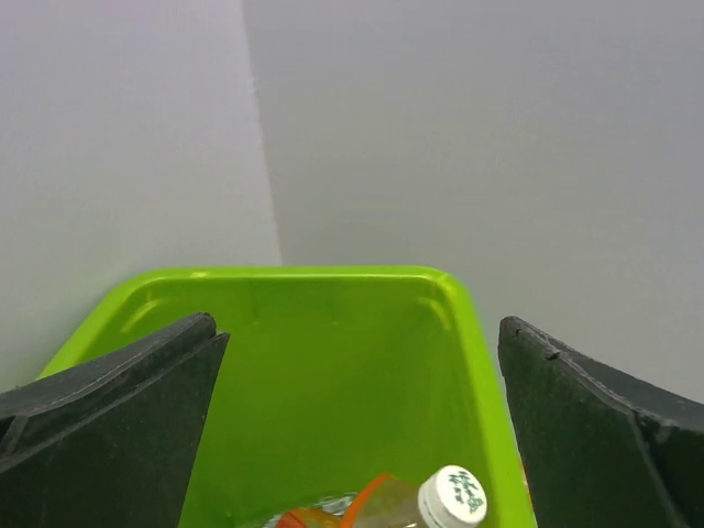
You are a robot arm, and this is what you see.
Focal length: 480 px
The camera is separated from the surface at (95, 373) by 0.10 m.
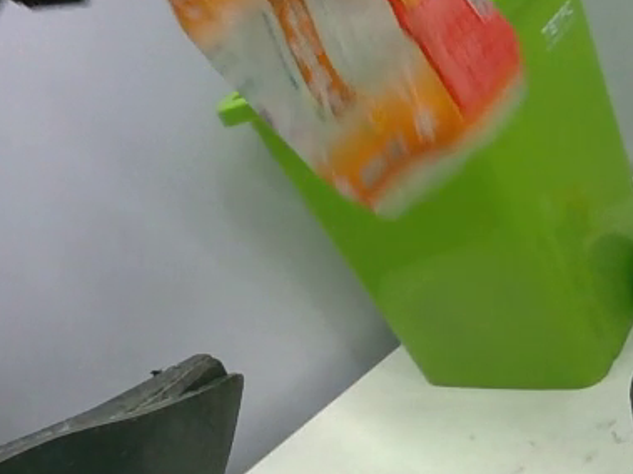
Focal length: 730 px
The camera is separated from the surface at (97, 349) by 0.82 m.
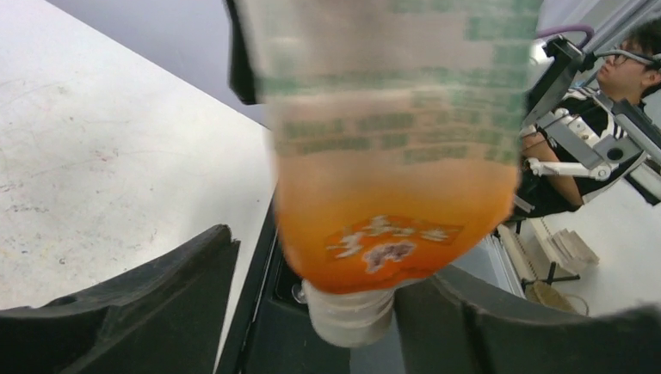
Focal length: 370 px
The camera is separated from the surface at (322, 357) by 0.43 m.
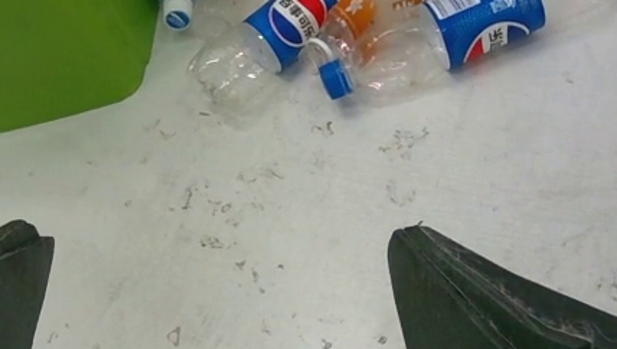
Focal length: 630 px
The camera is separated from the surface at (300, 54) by 0.59 m.
